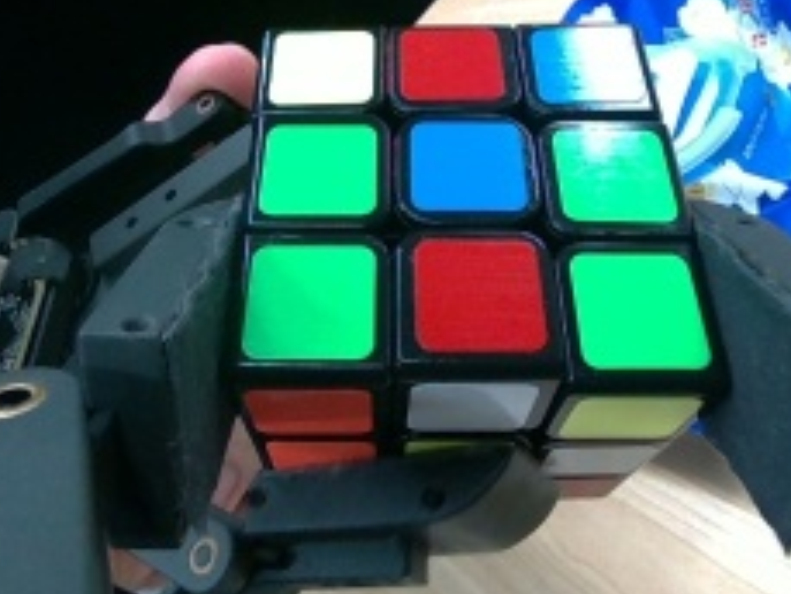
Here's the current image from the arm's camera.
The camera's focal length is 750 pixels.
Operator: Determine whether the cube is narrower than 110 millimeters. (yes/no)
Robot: Yes.
